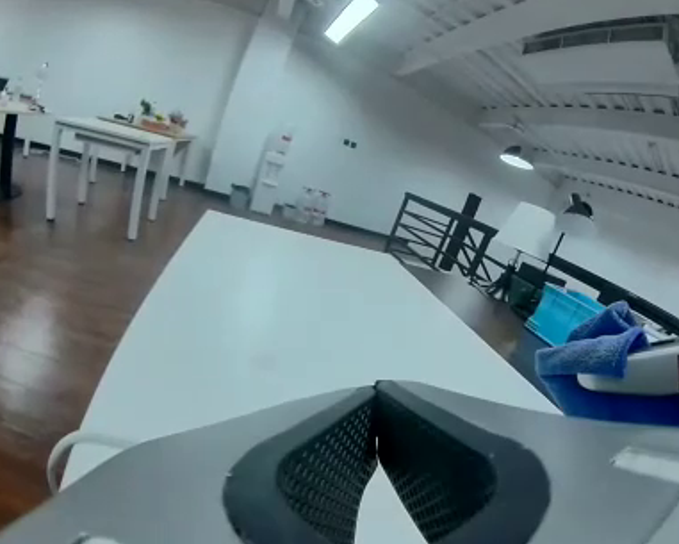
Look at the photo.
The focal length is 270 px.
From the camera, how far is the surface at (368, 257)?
82.2 cm.
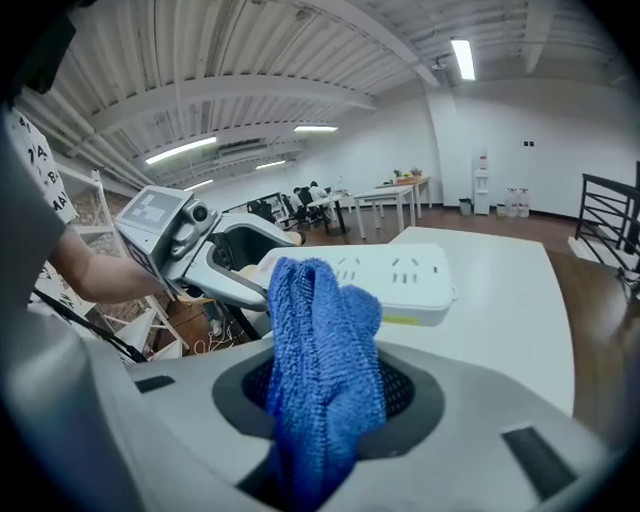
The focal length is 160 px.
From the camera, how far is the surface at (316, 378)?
5.7 cm.
